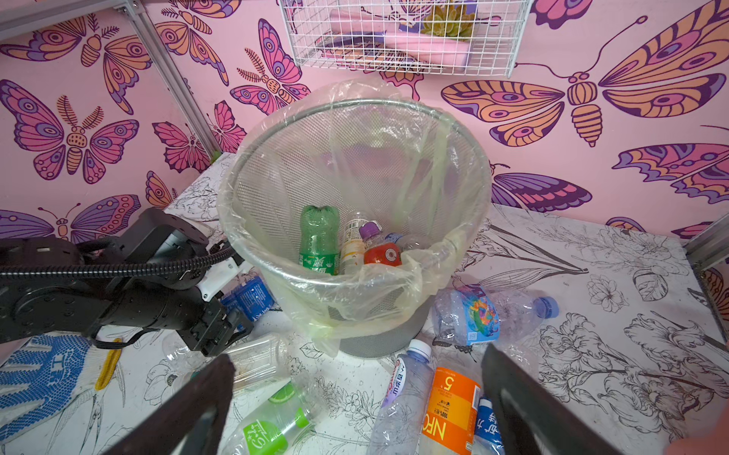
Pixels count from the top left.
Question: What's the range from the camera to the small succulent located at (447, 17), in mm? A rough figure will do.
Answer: I'd say 290 mm.

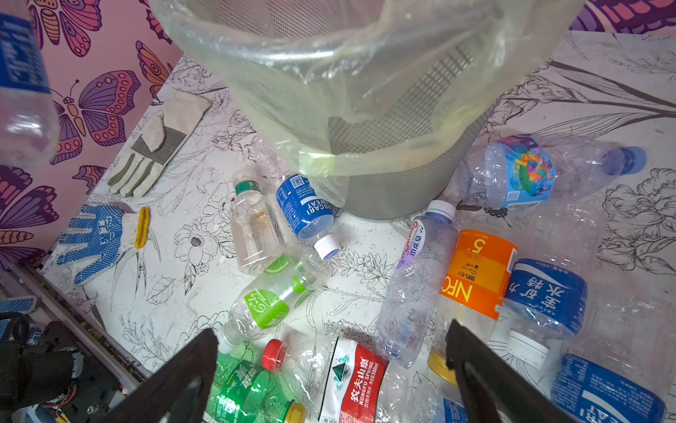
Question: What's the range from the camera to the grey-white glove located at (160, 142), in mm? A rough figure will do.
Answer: I'd say 511 mm.

